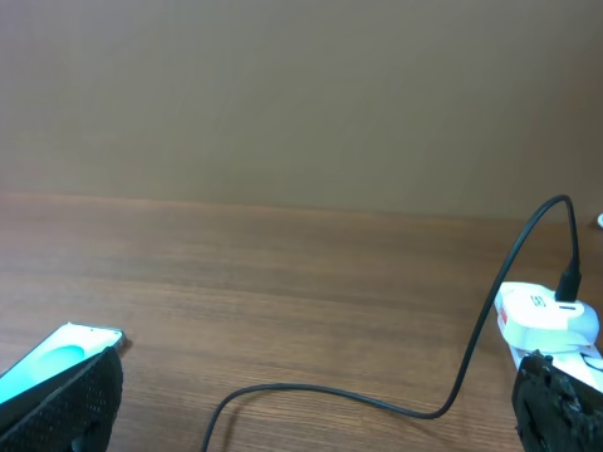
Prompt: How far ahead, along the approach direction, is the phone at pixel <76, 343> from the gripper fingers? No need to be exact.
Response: 21 cm

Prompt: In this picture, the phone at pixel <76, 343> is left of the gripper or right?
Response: left

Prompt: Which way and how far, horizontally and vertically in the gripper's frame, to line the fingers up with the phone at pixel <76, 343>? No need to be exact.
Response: left: 22 cm; down: 17 cm

